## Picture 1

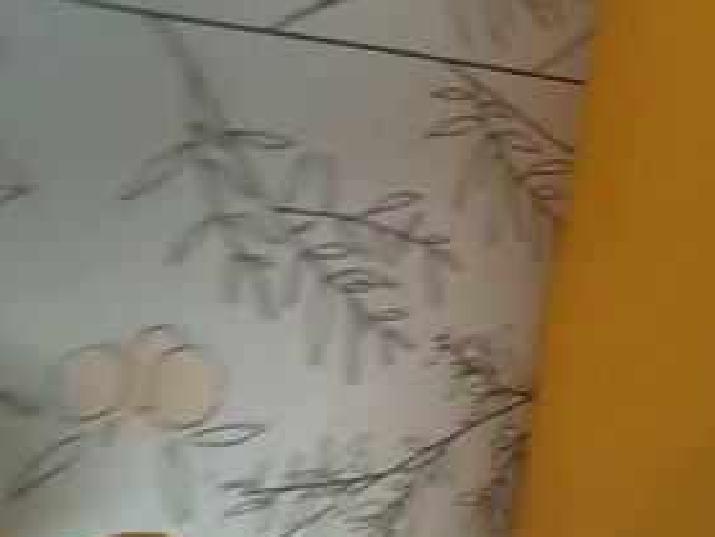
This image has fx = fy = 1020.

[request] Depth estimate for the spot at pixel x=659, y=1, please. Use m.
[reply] 0.119m.
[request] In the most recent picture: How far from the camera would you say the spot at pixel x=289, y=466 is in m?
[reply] 0.124m.
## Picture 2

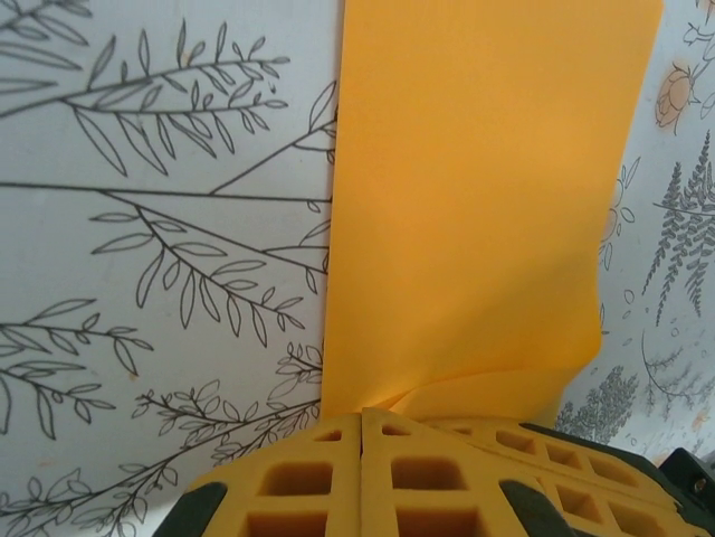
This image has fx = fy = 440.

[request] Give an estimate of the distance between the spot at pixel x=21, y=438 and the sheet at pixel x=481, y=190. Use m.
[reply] 0.098m.
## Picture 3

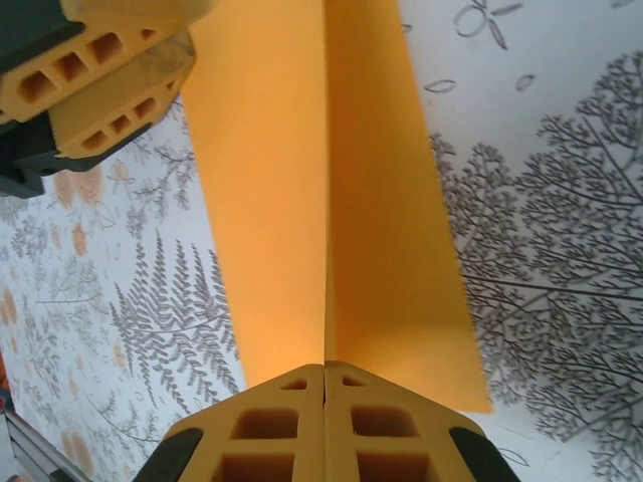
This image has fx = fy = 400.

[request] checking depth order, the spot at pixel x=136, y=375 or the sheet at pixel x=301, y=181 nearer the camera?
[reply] The sheet at pixel x=301, y=181.
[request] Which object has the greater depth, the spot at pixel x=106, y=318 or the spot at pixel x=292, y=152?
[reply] The spot at pixel x=106, y=318.
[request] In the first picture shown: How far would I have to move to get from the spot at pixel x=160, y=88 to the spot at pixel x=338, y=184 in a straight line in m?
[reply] 0.024m.
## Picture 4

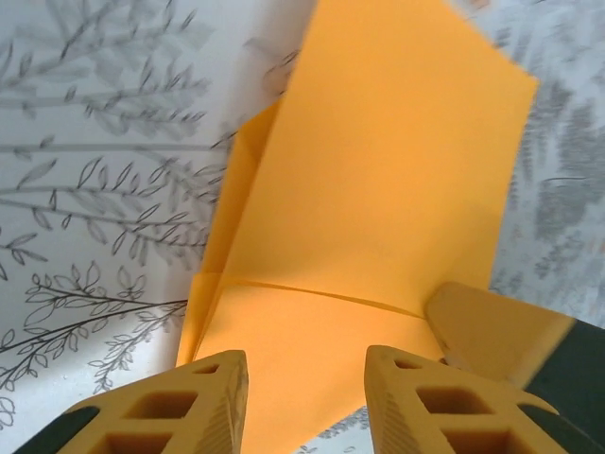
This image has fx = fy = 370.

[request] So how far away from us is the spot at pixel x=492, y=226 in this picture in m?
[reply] 0.147m.
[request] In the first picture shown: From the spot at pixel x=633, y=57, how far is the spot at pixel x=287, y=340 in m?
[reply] 0.055m.
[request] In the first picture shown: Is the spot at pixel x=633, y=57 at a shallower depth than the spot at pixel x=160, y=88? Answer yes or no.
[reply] No.
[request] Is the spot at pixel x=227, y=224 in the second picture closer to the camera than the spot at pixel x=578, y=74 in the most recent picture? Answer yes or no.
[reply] Yes.
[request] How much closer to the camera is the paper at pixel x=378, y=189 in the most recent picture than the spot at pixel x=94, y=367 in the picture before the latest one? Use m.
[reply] 0.166m.
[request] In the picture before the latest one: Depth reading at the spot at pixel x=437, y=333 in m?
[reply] 0.109m.
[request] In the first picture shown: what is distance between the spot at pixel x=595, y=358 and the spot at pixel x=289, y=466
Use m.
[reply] 0.040m.
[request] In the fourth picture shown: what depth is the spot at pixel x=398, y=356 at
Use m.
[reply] 0.084m.
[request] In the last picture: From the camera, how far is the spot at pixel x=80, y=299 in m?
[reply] 0.094m.
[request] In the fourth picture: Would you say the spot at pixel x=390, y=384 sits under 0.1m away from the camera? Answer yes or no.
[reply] Yes.
